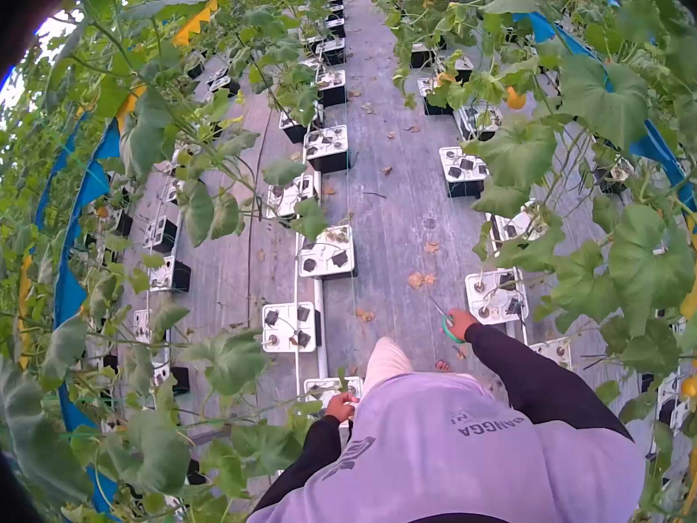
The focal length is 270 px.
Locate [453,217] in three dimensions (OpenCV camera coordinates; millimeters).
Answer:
(642, -274, 1543)

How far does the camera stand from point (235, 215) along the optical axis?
80.9 cm

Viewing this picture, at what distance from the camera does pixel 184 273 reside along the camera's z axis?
1.943 meters

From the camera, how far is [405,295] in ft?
4.837

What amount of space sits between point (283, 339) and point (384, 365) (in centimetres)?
75.8

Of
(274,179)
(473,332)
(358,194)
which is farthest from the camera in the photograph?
(358,194)

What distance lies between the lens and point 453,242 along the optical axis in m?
1.508

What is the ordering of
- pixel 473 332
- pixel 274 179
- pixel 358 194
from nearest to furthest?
pixel 473 332
pixel 274 179
pixel 358 194

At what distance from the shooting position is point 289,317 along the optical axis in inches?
53.83

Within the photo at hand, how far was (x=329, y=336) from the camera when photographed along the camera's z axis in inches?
59.37

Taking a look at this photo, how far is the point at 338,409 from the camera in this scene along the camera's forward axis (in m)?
0.641

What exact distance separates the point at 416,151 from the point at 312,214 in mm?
1124

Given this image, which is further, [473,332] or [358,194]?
[358,194]

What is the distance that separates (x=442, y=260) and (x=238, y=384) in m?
1.328

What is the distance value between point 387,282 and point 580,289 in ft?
3.854

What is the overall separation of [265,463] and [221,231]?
27.99 inches

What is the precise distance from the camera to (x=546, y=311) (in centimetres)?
82.3

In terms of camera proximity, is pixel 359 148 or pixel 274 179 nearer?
pixel 274 179

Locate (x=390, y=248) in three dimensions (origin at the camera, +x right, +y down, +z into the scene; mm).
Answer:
(248, -81, 1594)

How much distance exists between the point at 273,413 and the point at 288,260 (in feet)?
3.290

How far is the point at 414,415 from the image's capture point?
311 millimetres

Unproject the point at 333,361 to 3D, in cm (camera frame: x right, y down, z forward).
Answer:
(-9.0, 56.5, 144.7)
